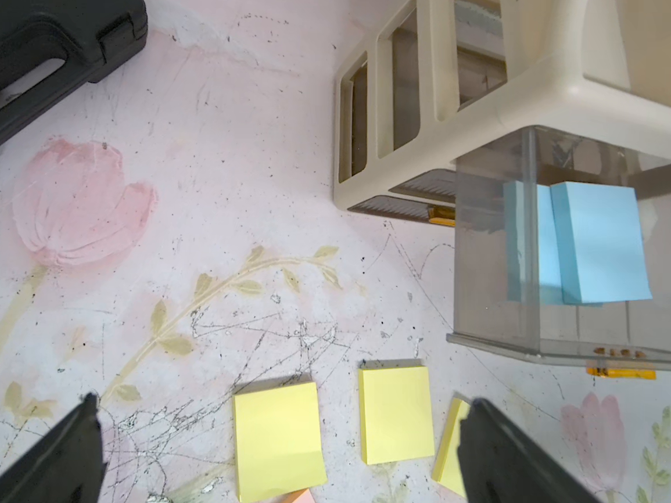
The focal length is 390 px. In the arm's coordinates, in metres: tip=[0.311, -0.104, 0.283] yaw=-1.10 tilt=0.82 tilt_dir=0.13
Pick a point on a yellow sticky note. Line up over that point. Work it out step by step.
Yellow sticky note: pixel (280, 465)
Spot straight below the gripper: (179, 356)
Offset right in the image ≈ 0.089 m
Offset up in the image ≈ -0.086 m
Image right, in the arm's axes = (cos(yaw), sin(yaw)) = (cos(-1.10), sin(-1.10)) = (0.454, -0.891)
Image up, in the arm's axes = (-sin(yaw), cos(yaw)) = (0.891, 0.454)
Move = offset right * image right + offset up * image up = 0.089 * (0.454, -0.891) + (-0.086) * (0.891, 0.454) = (-0.036, -0.118) m
Target = tip + move = (0.311, -0.104) + (-0.036, -0.118) = (0.275, -0.222) m
Length of the move = sqrt((-0.036)^2 + (-0.118)^2) = 0.123 m
Already lined up (within 0.02 m)? 0.123 >= 0.02, so no
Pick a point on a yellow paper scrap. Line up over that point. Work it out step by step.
Yellow paper scrap: pixel (443, 463)
Spot straight below the gripper: (179, 356)
Offset right in the image ≈ 0.259 m
Offset up in the image ≈ -0.100 m
Image right, in the arm's axes = (cos(yaw), sin(yaw)) = (cos(-1.10), sin(-1.10)) = (0.454, -0.891)
Image up, in the arm's axes = (-sin(yaw), cos(yaw)) = (0.891, 0.454)
Move = offset right * image right + offset up * image up = 0.259 * (0.454, -0.891) + (-0.100) * (0.891, 0.454) = (0.028, -0.276) m
Target = tip + move = (0.311, -0.104) + (0.028, -0.276) = (0.339, -0.380) m
Length of the move = sqrt(0.028^2 + (-0.276)^2) = 0.277 m
Already lined up (within 0.02 m)? 0.277 >= 0.02, so no
